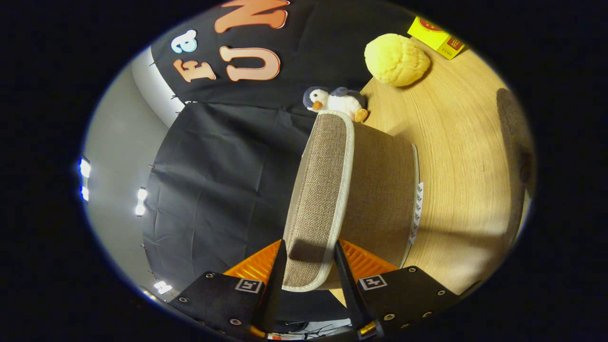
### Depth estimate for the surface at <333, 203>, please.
14.1 centimetres

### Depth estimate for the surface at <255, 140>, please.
93.6 centimetres

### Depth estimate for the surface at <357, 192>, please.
17.4 centimetres

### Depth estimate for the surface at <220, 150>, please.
90.3 centimetres

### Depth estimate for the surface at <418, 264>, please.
15.9 centimetres

